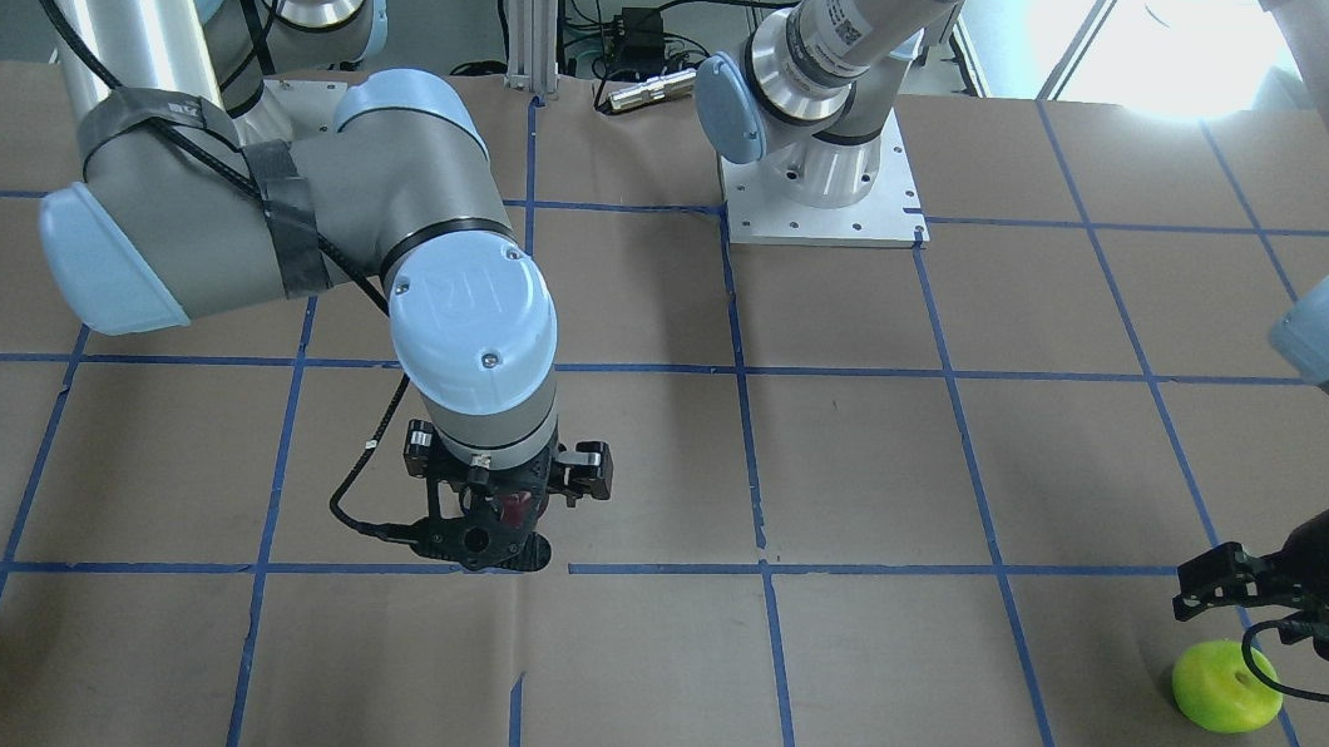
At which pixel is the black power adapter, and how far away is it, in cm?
(635, 38), 228.6 cm
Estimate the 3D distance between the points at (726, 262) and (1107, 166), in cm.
56.9
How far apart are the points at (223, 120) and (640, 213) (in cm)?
69.6
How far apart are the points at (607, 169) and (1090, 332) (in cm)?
61.9
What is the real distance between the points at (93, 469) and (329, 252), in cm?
59.5
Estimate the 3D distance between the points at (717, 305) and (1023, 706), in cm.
52.5
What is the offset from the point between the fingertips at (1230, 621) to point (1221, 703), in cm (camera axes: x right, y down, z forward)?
0.2, 7.5, 1.3
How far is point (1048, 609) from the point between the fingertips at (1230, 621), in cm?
14.9
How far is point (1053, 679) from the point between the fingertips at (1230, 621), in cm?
15.3
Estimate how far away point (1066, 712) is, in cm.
80.7
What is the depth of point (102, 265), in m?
0.413
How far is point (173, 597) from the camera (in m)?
0.825
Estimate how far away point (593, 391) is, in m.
0.956
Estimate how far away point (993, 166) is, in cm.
116.2
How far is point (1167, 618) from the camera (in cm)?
86.2
